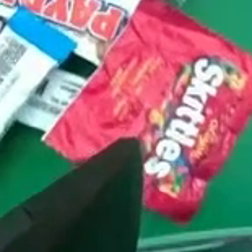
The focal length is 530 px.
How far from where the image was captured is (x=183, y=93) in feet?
0.785

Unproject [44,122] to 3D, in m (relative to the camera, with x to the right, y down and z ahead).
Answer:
(-0.035, -0.002, 0.246)

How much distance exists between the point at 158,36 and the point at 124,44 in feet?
0.053

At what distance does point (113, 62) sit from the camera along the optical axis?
0.243 meters

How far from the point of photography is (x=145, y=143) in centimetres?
23.6

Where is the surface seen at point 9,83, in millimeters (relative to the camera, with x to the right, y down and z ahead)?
(-50, -19, 242)

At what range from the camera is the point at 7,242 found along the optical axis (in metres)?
0.069

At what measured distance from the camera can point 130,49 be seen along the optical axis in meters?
0.244

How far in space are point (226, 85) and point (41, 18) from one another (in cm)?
9.0

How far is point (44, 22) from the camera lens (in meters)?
0.248

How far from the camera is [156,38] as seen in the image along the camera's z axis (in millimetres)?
244

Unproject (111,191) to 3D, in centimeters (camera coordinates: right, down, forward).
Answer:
(-0.2, 1.0, 8.5)

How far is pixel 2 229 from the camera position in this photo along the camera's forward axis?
0.240 feet

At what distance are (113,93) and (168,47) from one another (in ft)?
0.108

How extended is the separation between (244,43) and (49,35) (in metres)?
0.091

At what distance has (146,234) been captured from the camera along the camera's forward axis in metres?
0.236
